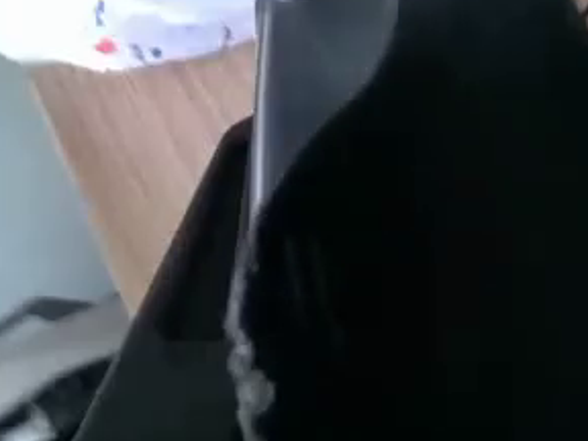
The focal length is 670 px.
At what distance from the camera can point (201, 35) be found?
17.02 inches

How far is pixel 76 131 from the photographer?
1.408 feet

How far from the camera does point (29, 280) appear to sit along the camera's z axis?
3.878 feet

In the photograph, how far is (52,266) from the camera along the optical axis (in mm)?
1189

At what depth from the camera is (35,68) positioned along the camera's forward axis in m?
0.451

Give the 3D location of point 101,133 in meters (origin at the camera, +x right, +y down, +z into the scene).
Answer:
(-0.123, -0.056, 0.427)

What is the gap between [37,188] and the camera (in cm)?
126.2

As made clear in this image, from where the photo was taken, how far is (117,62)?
1.439 feet

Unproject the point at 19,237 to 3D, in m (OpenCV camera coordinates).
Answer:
(-0.494, 0.029, 1.220)

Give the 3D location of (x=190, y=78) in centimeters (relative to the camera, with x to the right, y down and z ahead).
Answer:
(-6.8, -9.5, 44.0)

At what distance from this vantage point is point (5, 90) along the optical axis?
1.373m

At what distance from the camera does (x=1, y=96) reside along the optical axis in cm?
136.6
